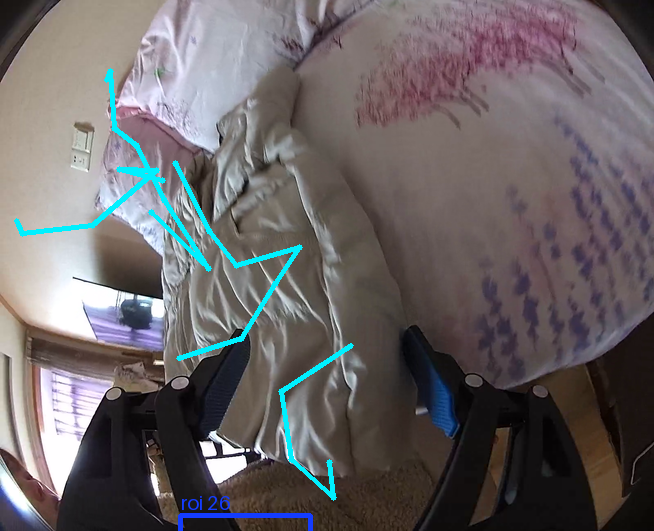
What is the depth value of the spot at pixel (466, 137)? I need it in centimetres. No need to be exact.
roughly 11 cm

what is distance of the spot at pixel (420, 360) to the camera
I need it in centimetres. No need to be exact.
roughly 9 cm

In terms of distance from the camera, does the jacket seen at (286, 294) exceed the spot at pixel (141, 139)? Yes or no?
no

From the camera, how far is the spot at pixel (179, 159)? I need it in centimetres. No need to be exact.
roughly 51 cm

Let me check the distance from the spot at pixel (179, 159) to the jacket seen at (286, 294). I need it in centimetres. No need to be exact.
roughly 58 cm

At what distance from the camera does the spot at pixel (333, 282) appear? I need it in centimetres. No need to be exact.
roughly 12 cm

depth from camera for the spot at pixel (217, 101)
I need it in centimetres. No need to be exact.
roughly 36 cm

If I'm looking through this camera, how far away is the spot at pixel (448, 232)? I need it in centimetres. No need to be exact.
roughly 12 cm

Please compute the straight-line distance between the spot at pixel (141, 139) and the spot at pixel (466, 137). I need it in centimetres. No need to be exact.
roughly 69 cm

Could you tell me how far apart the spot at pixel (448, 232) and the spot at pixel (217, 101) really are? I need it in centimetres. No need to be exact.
roughly 46 cm

